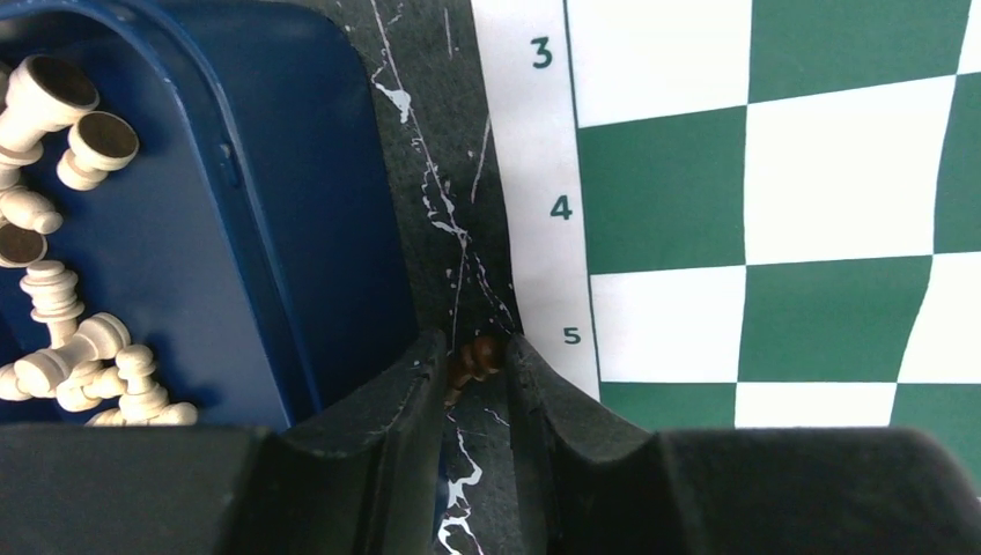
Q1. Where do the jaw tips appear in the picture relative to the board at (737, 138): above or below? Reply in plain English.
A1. The jaw tips appear below the board at (737, 138) in the picture.

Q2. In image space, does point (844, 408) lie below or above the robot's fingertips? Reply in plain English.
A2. In the 2D image, point (844, 408) is below the robot's fingertips.

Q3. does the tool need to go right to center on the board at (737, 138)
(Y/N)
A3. Y.

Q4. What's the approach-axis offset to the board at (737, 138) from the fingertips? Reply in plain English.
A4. I'd say 1.4 cm.

